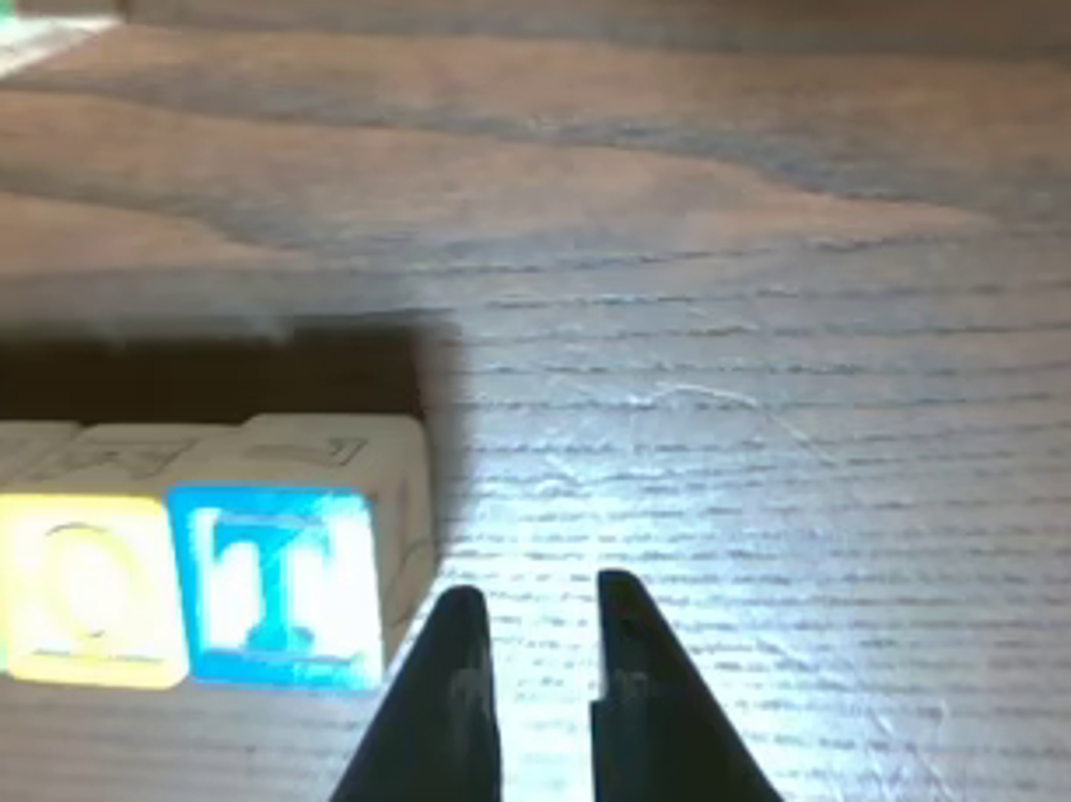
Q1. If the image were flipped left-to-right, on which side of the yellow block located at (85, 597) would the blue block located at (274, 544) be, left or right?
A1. left

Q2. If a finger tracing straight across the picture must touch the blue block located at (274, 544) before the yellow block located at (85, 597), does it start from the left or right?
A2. right

